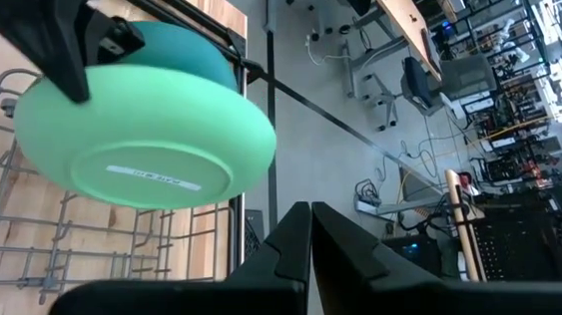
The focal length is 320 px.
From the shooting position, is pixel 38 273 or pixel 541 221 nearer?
pixel 38 273

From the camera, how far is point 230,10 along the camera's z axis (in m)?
0.825

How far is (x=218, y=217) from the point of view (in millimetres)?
604

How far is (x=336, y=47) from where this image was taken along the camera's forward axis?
3253 mm

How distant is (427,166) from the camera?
4366mm

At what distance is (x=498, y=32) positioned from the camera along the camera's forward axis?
14.740ft

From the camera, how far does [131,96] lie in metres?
0.226

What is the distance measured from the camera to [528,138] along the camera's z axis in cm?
476.1

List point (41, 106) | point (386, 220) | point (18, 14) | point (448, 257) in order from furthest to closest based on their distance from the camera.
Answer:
point (386, 220) → point (448, 257) → point (41, 106) → point (18, 14)

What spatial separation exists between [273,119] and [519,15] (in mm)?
4293

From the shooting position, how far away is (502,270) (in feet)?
6.293

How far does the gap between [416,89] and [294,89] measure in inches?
56.67

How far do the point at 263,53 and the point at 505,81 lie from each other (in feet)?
14.390

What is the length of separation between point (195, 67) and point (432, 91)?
3455 mm

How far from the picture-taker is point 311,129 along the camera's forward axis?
8.268 feet

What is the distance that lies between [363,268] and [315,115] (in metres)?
2.592

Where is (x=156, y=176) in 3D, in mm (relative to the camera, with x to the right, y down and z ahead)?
(-119, 19, 305)

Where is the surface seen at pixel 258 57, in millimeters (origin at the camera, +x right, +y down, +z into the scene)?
(-162, -703, 2252)

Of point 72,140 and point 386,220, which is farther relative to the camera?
point 386,220

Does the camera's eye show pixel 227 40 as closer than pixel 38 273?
No

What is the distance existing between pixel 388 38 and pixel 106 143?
4000 mm

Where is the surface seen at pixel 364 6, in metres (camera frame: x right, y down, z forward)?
(0.695, -1.255, 2.658)

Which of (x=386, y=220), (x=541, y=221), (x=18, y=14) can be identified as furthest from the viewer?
(x=386, y=220)
